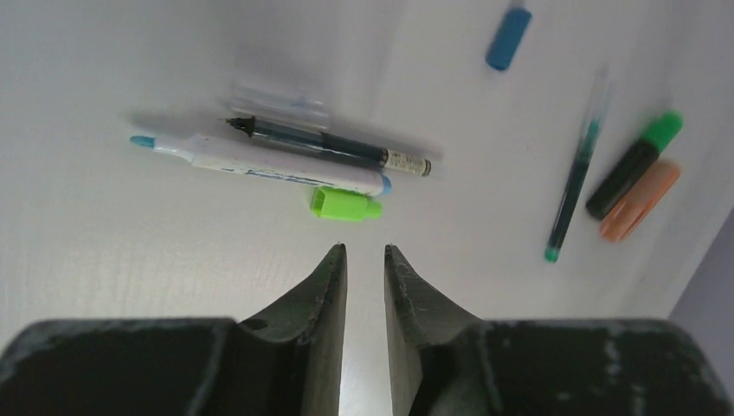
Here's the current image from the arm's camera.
the surface at (376,119) observed depth (centimeters) = 18
closer to viewer the surface at (319,105) vs the surface at (301,293) = surface at (301,293)
the surface at (328,40) depth (from camera) (centimeters) = 16
the surface at (434,173) observed depth (centimeters) = 21
Distance (the surface at (434,173), the surface at (301,293)) (centimeters) = 14
depth to the surface at (351,209) (centimeters) = 18
Distance (the surface at (328,40), the surface at (376,119)) (centimeters) = 4
